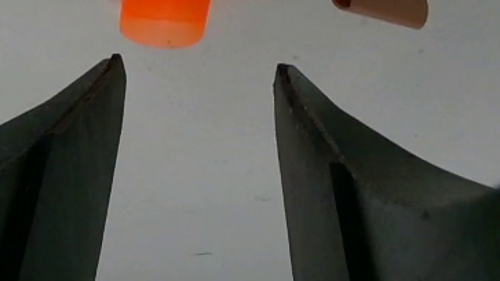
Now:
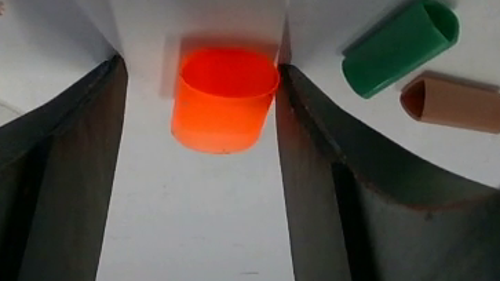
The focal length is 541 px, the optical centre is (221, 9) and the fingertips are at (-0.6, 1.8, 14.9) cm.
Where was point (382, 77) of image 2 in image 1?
out of view
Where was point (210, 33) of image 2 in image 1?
out of view
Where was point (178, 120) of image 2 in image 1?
[124, 10]
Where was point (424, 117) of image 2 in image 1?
[352, 7]
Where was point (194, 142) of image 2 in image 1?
[140, 33]
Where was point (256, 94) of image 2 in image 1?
out of view
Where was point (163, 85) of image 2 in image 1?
out of view
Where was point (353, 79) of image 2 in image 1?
out of view
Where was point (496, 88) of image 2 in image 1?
out of view
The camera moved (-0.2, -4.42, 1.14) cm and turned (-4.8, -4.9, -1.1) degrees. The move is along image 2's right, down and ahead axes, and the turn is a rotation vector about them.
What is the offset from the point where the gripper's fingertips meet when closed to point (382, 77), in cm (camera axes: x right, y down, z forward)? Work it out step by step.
In image 1: out of view, so can't triangulate
Depth by eye ≈ 13.6 cm
Right of the camera = (x - centre x) * depth / focal length = (382 - 221) * 13.6 / 541 = 4.0 cm
Down from the camera = (y - centre y) * depth / focal length = (77 - 9) * 13.6 / 541 = 1.7 cm
Offset = (right, down, depth) - fingertips = (4.0, 1.7, 13.6) - (-0.6, 1.8, 14.9) = (4.6, -0.1, -1.3) cm
Between the fingers? maybe
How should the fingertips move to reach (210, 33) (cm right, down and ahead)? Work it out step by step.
In image 1: out of view, so can't triangulate
Depth by eye ≈ 13.7 cm
Right of the camera = (x - centre x) * depth / focal length = (210 - 221) * 13.7 / 541 = -0.3 cm
Down from the camera = (y - centre y) * depth / focal length = (33 - 9) * 13.7 / 541 = 0.6 cm
Offset = (right, down, depth) - fingertips = (-0.3, 0.6, 13.7) - (-0.6, 1.8, 14.9) = (0.3, -1.2, -1.2) cm
Between the fingers? maybe
